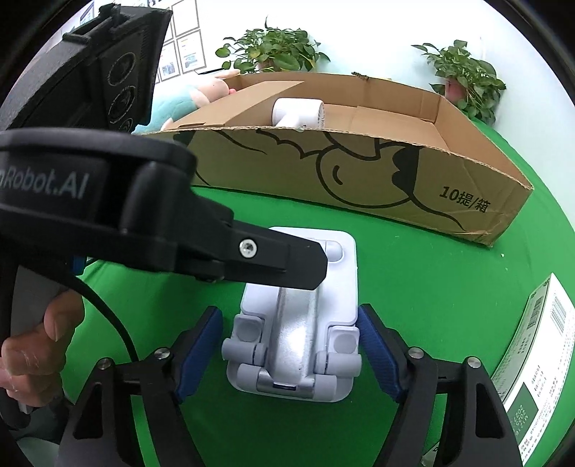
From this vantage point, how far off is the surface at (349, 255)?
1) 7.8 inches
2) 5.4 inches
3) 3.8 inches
2)
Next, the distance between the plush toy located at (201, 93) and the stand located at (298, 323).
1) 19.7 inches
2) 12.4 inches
2)
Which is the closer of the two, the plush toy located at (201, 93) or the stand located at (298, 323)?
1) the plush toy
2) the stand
2)
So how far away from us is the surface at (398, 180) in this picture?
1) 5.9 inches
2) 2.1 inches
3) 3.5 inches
1)
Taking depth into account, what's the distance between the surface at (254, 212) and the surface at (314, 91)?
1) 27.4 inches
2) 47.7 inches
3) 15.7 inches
3)
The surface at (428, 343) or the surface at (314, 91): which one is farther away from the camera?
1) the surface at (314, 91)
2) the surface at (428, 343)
1)
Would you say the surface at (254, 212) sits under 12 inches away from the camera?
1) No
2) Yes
2)
